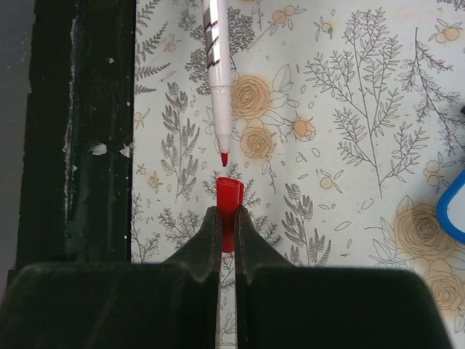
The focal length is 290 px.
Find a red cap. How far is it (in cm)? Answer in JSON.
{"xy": [229, 189], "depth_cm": 13.9}
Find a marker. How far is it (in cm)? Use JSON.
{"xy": [216, 18], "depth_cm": 11.3}
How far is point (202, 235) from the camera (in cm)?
10.5
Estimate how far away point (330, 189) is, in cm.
22.1
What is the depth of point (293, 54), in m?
0.242
